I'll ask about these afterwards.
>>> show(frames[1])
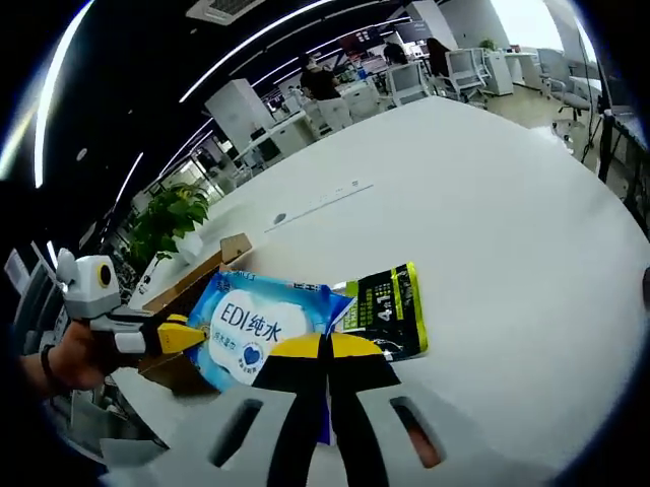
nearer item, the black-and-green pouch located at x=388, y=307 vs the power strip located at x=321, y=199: the black-and-green pouch
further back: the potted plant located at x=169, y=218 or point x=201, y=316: the potted plant located at x=169, y=218
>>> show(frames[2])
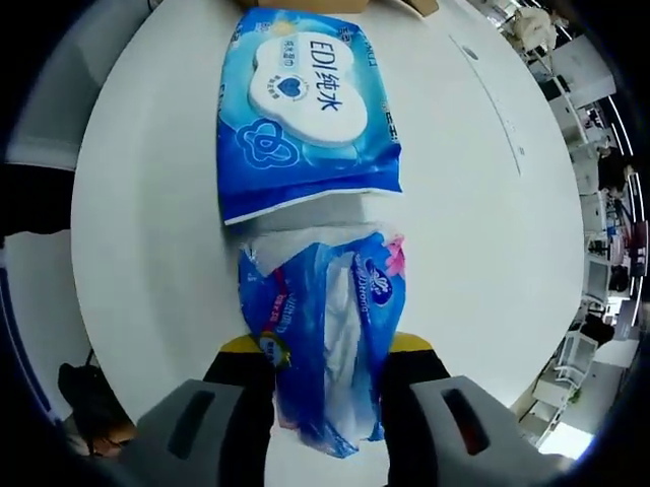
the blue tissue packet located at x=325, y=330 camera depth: 71 mm
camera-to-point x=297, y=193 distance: 100 mm
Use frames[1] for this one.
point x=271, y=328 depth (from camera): 142 mm
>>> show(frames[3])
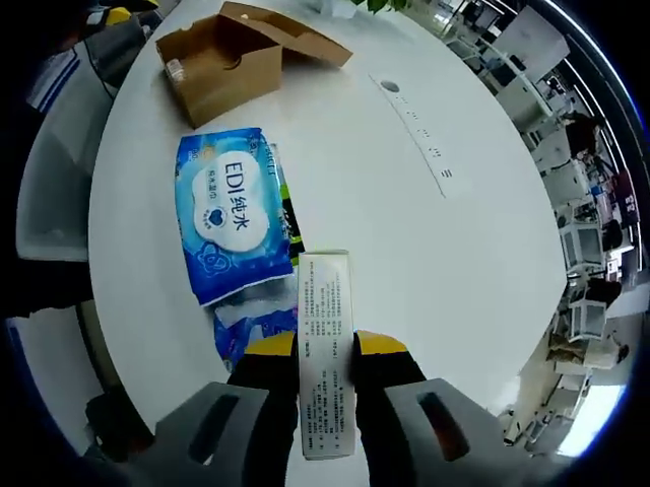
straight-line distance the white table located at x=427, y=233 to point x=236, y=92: 342 mm
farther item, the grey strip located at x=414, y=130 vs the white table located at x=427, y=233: the grey strip
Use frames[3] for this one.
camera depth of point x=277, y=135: 265 mm
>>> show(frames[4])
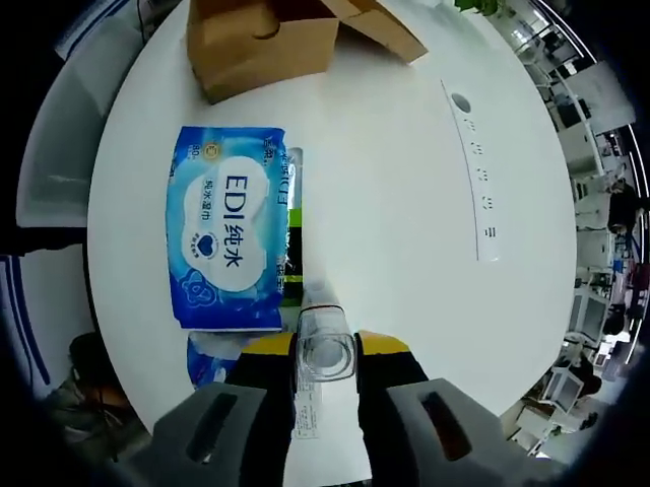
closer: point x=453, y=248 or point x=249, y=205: point x=249, y=205
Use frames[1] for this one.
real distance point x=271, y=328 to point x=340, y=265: 194 mm
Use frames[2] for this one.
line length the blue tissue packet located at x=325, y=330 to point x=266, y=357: 31 mm
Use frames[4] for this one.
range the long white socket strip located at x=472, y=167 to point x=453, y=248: 124 mm
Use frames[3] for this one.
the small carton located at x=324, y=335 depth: 96 mm
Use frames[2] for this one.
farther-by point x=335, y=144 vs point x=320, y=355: 41 mm
